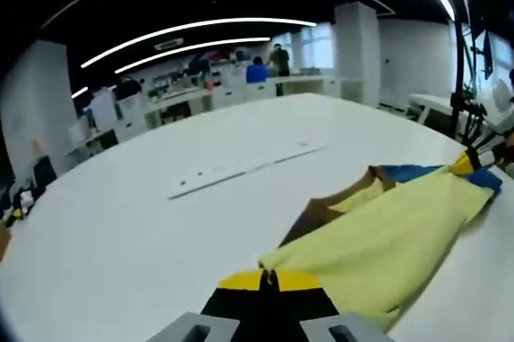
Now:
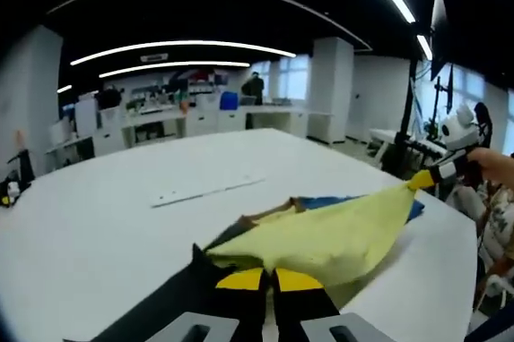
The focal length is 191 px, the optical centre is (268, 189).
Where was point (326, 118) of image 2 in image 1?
[360, 84]
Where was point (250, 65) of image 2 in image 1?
[271, 39]
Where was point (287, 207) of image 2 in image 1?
[370, 181]
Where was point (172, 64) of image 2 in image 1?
[189, 48]
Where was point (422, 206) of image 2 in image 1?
[500, 181]
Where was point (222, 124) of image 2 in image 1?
[251, 96]
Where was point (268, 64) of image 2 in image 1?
[289, 36]
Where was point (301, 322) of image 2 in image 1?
on the gripper
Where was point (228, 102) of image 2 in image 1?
[254, 75]
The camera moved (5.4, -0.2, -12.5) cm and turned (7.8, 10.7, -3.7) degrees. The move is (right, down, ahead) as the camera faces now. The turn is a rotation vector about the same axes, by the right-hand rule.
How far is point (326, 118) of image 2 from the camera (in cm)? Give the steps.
In image 1: (360, 84)
Lens distortion: too large to triangulate
Depth by eye ~ 368.6 cm
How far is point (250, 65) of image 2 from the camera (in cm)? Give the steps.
In image 1: (271, 39)
Lens distortion: too large to triangulate
Depth by eye ~ 511.5 cm
